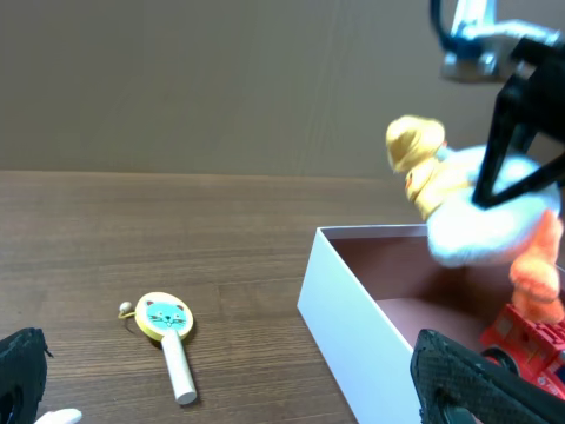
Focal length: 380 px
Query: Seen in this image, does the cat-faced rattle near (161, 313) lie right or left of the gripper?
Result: left
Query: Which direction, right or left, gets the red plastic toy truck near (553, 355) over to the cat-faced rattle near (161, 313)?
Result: left
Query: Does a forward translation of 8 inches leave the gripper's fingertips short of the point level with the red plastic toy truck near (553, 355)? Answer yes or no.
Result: no
